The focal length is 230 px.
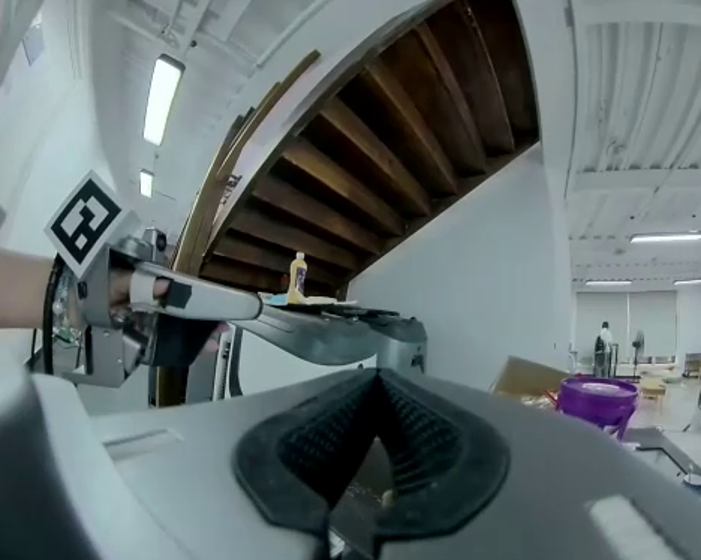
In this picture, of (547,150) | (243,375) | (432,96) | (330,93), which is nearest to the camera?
(243,375)

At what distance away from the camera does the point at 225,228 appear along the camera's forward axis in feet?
4.142

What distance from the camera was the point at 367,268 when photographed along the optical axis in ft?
6.758

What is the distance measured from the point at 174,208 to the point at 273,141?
4799 millimetres

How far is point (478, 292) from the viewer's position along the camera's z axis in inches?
54.43

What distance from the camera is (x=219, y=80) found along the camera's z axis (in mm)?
1312

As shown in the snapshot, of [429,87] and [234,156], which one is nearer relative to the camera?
[429,87]

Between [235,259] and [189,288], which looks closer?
[189,288]

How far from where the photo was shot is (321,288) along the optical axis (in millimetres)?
2180

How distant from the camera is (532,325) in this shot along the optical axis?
1.129m

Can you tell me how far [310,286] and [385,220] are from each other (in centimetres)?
93.0

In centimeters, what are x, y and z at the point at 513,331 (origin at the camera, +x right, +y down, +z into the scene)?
(100.7, 34.6, 119.8)

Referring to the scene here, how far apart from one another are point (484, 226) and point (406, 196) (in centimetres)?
61.1

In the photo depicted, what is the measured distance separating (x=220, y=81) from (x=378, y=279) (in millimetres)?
2135

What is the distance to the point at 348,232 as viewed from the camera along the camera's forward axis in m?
1.649

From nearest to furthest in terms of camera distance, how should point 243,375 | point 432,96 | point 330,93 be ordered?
1. point 243,375
2. point 330,93
3. point 432,96

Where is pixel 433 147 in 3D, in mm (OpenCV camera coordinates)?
(493, -808, 1179)

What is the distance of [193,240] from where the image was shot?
4.396 feet

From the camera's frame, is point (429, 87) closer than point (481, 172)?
Yes

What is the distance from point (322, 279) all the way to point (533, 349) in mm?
1737

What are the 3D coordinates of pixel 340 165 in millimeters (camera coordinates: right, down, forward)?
(-70, -680, 1254)

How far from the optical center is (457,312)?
1455mm

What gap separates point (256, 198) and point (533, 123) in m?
1.961
